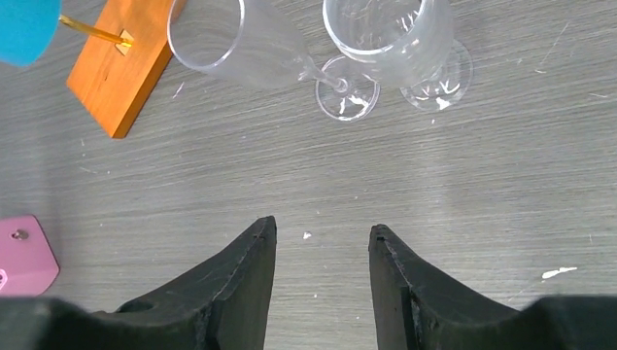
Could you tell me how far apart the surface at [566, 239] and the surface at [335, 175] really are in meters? ~0.213 metres
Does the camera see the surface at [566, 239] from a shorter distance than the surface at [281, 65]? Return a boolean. false
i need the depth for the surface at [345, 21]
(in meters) ~0.237 metres
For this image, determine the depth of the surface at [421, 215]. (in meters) ~0.385 metres
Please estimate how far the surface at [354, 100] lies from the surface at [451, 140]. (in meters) ~0.102 metres
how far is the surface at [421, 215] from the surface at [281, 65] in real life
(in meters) ~0.196 metres
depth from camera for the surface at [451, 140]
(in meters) ~0.372 metres
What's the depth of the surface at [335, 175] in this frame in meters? ~0.424 metres
